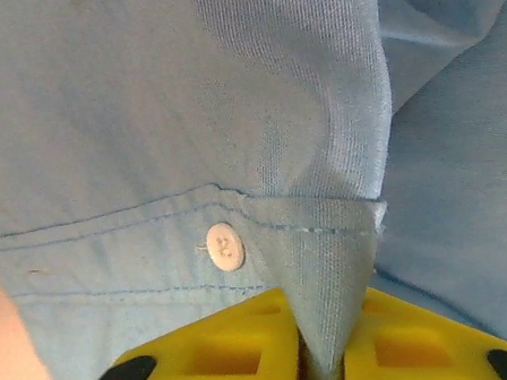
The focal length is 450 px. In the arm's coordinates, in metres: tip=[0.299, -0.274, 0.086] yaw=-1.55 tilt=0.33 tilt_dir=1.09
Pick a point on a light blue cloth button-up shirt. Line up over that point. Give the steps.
Light blue cloth button-up shirt: pixel (402, 57)
Spot straight below the gripper: (374, 190)
Error right in the picture ≈ 0.010 m
Error up in the picture ≈ 0.047 m
Picture right, in the arm's axes = (cos(yaw), sin(yaw)) = (cos(-1.55), sin(-1.55)) = (0.021, -1.000)
Picture up, in the arm's axes = (-sin(yaw), cos(yaw)) = (1.000, 0.021)
Move = error right * picture right + error up * picture up = 0.010 * (0.021, -1.000) + 0.047 * (1.000, 0.021) = (0.047, -0.009) m
New position = tip + move = (0.299, -0.274) + (0.047, -0.009) = (0.346, -0.283) m
Length of the move = sqrt(0.047^2 + (-0.009)^2) = 0.048 m
Lined up before moving (within 0.02 m)? 0.048 >= 0.02, so no
